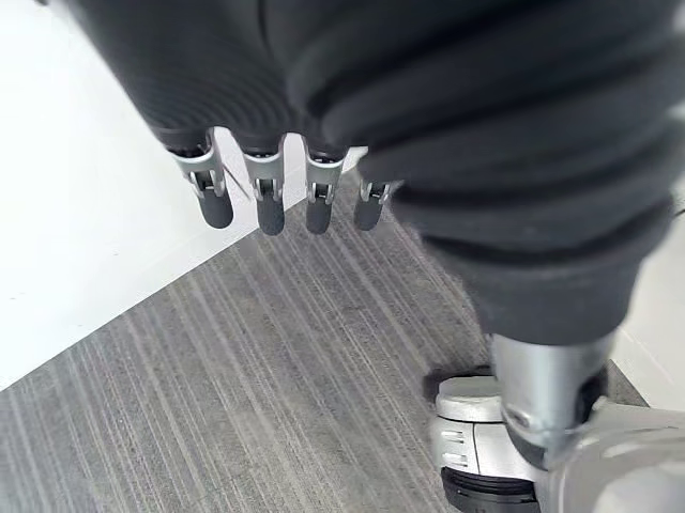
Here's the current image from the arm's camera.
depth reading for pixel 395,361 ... 603 mm
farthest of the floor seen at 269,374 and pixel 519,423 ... the floor seen at 269,374
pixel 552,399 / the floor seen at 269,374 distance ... 543 mm
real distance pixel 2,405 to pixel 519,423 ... 964 mm
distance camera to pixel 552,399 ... 157 mm
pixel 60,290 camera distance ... 557 mm
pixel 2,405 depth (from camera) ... 658 mm
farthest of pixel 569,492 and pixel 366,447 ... pixel 366,447
